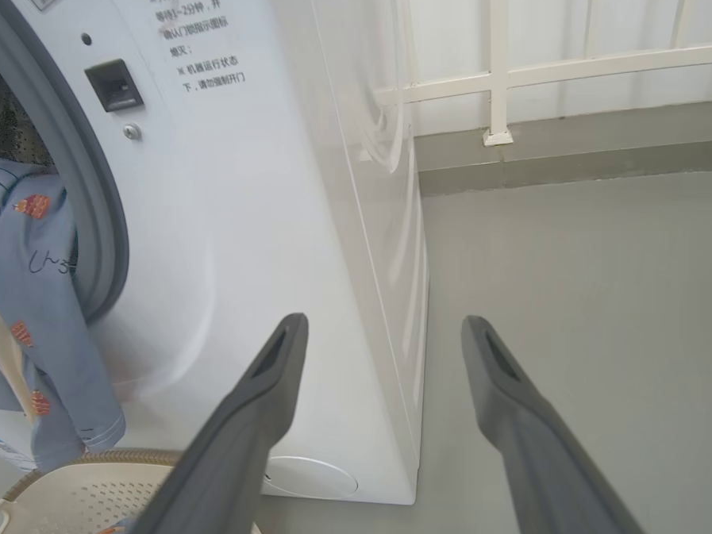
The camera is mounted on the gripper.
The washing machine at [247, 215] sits 7.8 inches from the camera.
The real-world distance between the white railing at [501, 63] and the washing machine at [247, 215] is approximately 32.5 inches.
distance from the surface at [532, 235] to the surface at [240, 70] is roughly 28.1 inches
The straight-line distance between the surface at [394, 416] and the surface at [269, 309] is 5.7 inches.
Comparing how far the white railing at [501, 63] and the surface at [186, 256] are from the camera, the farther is the white railing at [501, 63].
